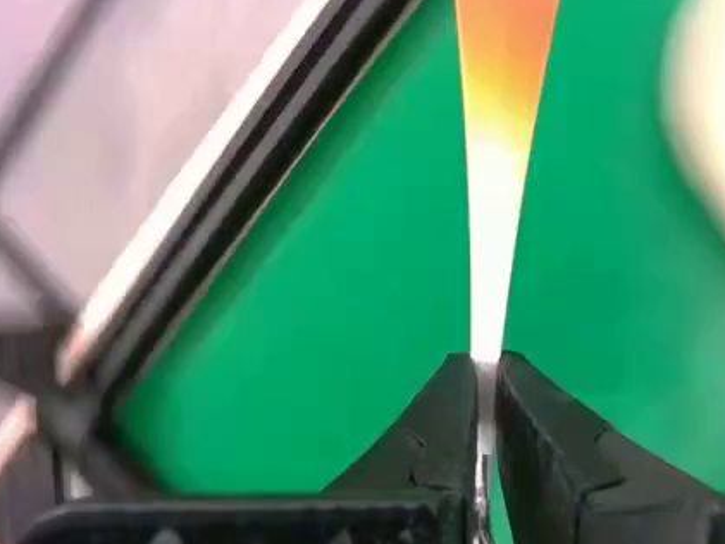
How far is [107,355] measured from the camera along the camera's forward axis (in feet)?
1.00

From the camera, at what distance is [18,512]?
0.32 m

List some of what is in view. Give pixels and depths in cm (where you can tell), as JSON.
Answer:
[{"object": "fork", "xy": [493, 171]}, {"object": "black frame rail", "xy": [223, 190], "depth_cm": 27.7}]

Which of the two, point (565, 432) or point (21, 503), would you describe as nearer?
point (565, 432)

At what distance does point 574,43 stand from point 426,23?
64 mm

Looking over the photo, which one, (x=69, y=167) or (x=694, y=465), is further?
(x=69, y=167)

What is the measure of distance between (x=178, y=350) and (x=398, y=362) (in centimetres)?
11.7

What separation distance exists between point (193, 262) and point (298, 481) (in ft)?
0.38

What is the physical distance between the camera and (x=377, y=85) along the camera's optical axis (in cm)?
25.1

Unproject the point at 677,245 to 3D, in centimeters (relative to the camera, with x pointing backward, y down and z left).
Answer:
(-20.5, -1.1, -12.4)

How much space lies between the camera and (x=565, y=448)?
65mm

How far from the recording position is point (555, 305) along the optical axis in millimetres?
224

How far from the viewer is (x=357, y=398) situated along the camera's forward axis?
254 mm

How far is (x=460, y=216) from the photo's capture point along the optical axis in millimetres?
237

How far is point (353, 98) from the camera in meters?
0.26

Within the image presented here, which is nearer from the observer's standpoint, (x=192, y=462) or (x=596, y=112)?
(x=596, y=112)

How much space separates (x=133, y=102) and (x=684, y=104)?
1.30 m

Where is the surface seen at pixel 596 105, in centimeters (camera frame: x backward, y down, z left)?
(-21.6, -6.7, -9.5)
